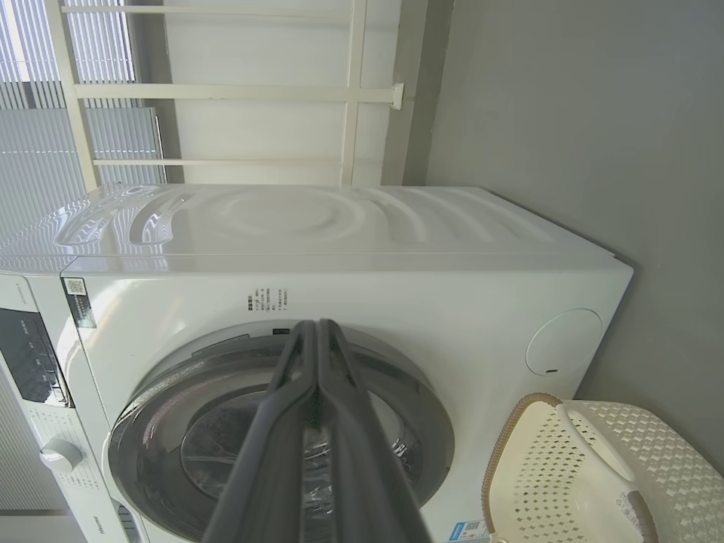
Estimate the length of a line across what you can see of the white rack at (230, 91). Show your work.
Physical size ≈ 81.0 cm
Opposite edges: (63, 95), (403, 88)
Size in the image = √((403 - 63)² + (95 - 88)²) = 340 px
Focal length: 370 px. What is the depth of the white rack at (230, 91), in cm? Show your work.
Distance = focal length × physical size / size in the image = 370 × 81.0 / 340 = 88.1 cm
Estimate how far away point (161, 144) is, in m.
0.953
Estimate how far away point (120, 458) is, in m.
0.448
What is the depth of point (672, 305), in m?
0.390
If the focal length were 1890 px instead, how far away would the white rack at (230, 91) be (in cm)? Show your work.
Distance = focal length × physical size / size in the image = 1890 × 81.0 / 340 = 450.3 cm
